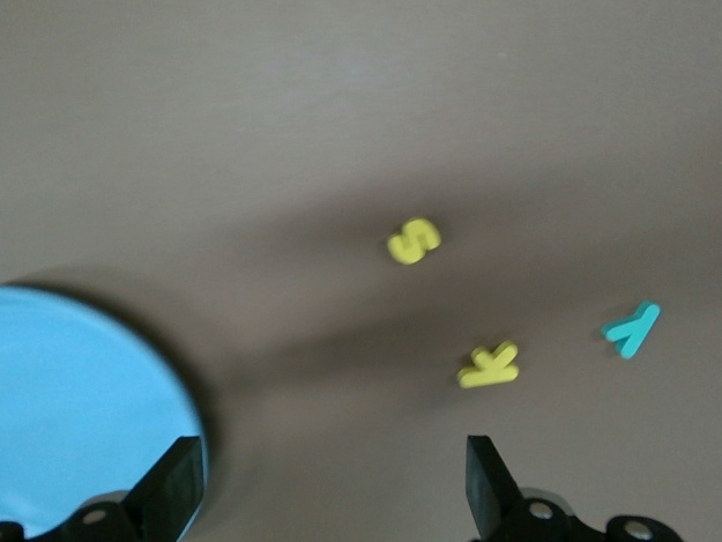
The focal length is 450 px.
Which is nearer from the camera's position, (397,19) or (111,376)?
(397,19)

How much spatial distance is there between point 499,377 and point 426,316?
0.185 feet

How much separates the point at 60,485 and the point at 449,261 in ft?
0.893

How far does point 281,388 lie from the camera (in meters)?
0.266

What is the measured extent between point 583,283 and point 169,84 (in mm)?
246

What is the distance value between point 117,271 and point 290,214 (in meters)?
0.102

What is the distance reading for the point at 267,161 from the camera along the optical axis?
0.767 feet

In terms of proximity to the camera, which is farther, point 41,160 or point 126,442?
point 126,442

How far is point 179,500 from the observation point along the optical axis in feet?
0.429

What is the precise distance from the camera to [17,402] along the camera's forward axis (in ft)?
0.846

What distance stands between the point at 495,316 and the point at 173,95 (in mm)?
208

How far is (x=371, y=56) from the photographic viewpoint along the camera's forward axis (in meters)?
0.222

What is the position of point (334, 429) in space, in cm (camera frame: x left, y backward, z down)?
(1.6, -27.4, 9.7)

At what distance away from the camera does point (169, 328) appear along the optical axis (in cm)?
25.5

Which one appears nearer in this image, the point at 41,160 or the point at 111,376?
the point at 41,160

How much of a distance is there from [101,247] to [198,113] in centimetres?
9.1

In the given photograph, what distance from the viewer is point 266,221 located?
0.241 m

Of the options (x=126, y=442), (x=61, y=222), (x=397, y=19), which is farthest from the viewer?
(x=126, y=442)

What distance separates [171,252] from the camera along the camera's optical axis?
0.245m

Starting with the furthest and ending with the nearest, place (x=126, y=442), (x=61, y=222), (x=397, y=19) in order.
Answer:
(x=126, y=442) > (x=61, y=222) > (x=397, y=19)

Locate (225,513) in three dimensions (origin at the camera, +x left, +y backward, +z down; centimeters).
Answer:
(8.8, -28.8, 15.8)

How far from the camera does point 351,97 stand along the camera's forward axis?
0.227 m

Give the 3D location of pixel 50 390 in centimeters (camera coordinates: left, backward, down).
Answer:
(17.9, -25.6, 6.9)
